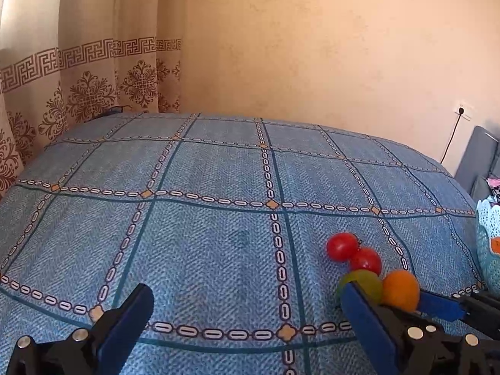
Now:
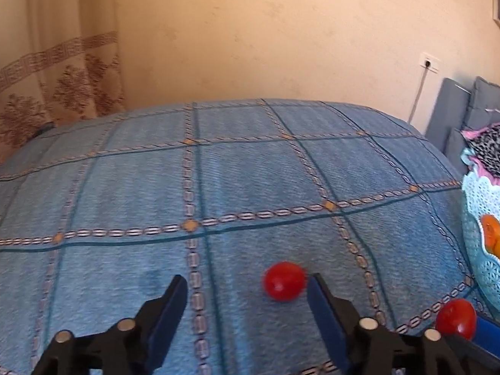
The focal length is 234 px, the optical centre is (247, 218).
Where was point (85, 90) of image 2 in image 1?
[152, 87]
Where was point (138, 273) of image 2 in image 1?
[228, 230]
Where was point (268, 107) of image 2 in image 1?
[324, 132]
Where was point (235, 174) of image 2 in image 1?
[304, 176]
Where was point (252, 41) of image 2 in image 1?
[305, 72]
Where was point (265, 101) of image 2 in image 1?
[321, 127]
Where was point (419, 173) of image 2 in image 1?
[444, 200]
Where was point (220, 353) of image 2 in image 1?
[297, 296]
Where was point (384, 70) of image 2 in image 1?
[421, 114]
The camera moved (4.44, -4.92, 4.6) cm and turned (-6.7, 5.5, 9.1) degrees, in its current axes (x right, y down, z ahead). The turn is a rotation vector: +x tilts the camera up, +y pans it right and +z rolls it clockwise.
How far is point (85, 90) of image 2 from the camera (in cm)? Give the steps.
Same point in image 1: (152, 87)
Lens distortion: too large to triangulate
Depth by eye ~ 44.6 cm
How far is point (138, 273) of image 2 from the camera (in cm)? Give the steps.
Same point in image 1: (228, 230)
Lens distortion: too large to triangulate
Depth by eye ~ 15.4 cm
